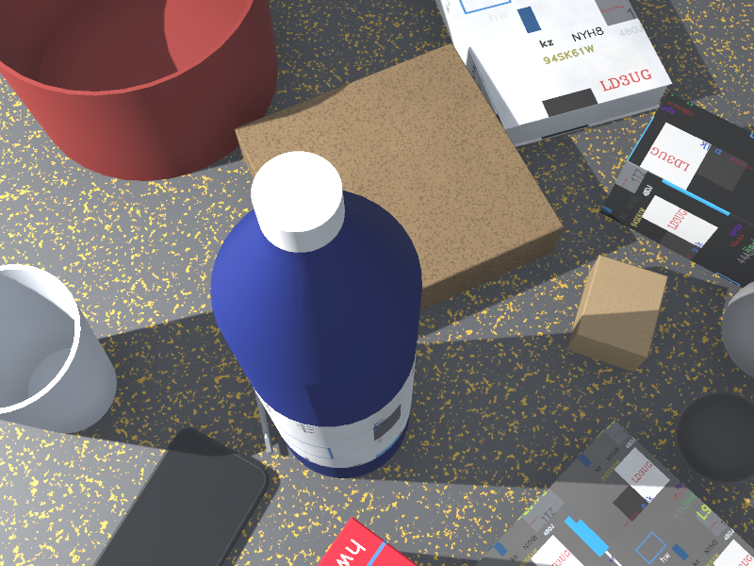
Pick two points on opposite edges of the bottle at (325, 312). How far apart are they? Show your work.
Physical span ≈ 8.3 cm
Endpoints: (240, 362), (417, 259)
Apparent span = sqrt((417 - 240)^2 + (362 - 259)^2) = 205 px
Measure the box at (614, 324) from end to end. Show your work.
Physical span ≈ 6.8 cm
Endpoints: (604, 362), (632, 265)
Apparent span = sqrt((632 - 604)^2 + (362 - 265)^2) = 101 px
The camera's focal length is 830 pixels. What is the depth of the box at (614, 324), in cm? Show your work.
Distance from the camera = focal length * physical span / apparent span = 830 * 6.8 / 101 = 55.9 cm
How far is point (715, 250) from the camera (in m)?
0.570
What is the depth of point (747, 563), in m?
0.493
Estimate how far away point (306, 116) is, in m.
0.598
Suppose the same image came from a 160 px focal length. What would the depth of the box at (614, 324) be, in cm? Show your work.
Distance from the camera = focal length * physical span / apparent span = 160 * 6.8 / 101 = 10.8 cm
